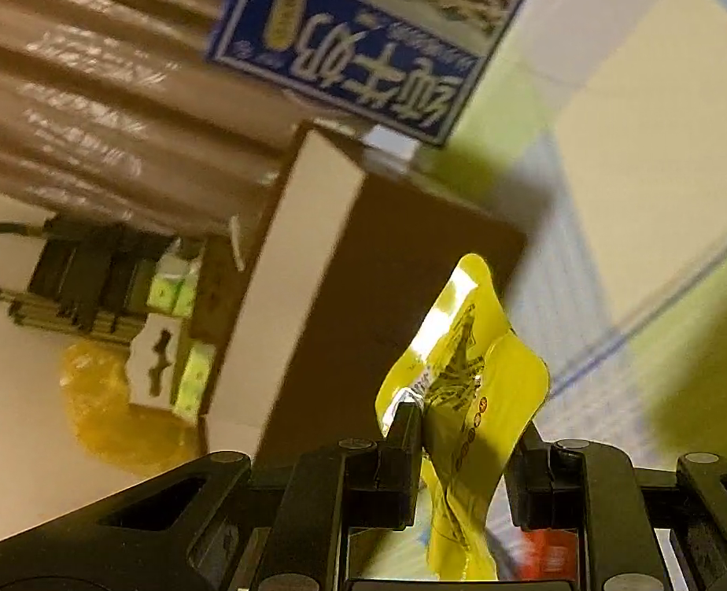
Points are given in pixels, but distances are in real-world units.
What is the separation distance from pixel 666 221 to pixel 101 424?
5.552 ft

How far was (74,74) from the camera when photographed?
1557 mm

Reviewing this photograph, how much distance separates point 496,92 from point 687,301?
27.6 cm

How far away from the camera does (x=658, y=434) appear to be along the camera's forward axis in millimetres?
235

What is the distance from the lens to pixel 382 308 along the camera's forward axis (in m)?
0.355

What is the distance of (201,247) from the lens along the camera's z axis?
163.5cm

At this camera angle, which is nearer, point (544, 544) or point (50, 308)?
point (544, 544)

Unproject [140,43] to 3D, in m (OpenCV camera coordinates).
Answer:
(-0.664, -0.703, 1.497)

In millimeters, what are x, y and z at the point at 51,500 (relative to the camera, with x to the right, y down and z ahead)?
(-992, 629, 1571)

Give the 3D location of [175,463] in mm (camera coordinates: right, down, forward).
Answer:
(-596, 515, 1723)

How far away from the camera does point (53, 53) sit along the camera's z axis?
149.0 cm

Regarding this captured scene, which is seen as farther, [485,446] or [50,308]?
[50,308]

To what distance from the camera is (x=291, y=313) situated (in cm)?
60.8

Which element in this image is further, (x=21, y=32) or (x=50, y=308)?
(x=50, y=308)

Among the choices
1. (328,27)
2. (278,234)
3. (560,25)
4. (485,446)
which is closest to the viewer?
(485,446)

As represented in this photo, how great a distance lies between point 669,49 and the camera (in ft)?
0.911

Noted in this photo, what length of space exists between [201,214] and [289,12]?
1.696 m

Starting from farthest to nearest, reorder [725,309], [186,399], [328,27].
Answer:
[186,399]
[328,27]
[725,309]

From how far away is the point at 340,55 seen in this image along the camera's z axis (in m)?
0.451

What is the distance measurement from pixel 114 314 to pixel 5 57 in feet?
3.077

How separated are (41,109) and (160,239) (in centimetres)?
69.5

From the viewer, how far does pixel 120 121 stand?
1.704 m

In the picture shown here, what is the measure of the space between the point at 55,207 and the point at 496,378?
7.547 ft
